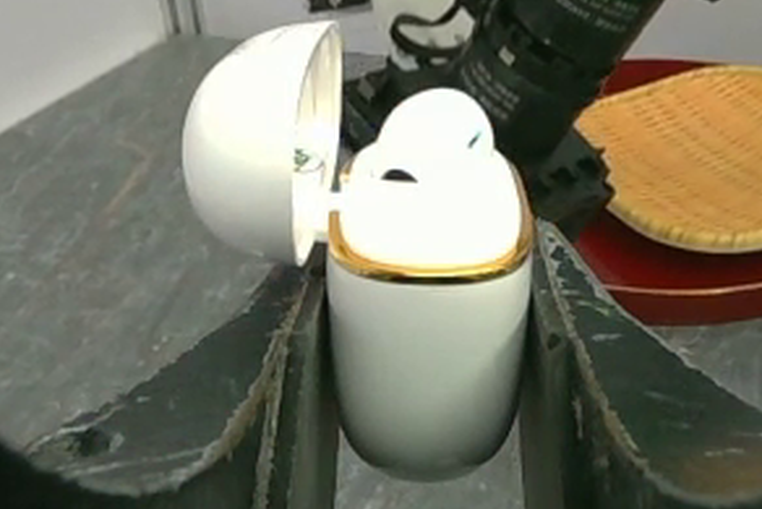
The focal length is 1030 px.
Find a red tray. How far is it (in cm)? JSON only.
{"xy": [669, 285], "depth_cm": 54.3}
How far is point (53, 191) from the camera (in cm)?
70.3
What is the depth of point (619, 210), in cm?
58.5
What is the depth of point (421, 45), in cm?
45.1
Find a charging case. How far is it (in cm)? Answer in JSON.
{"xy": [424, 233], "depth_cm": 10.7}
